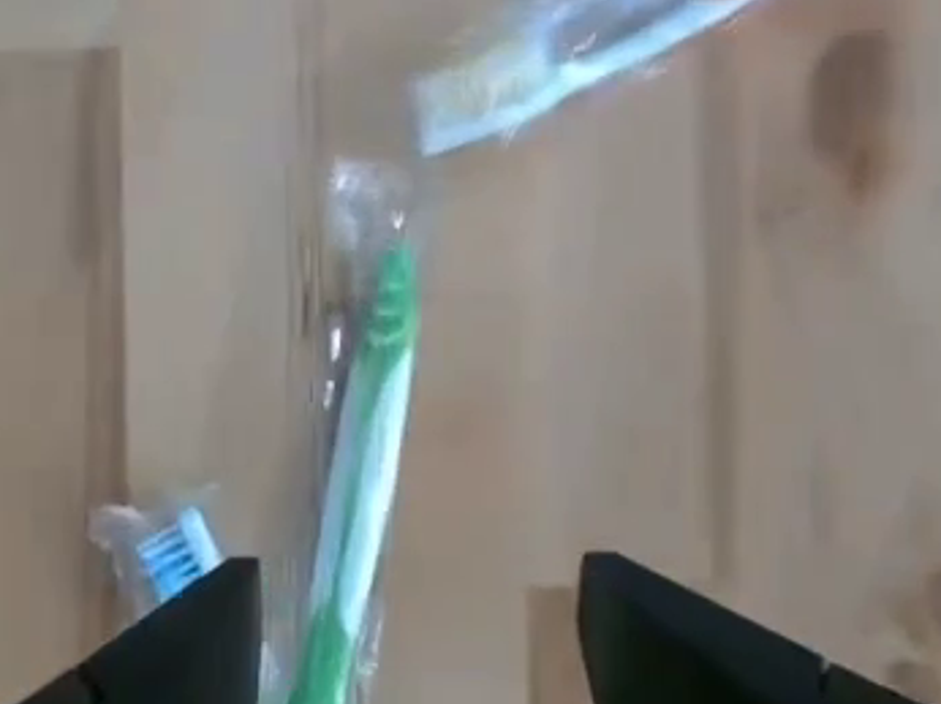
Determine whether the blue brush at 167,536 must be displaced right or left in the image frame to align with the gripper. right
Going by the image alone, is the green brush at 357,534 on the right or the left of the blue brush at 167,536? right
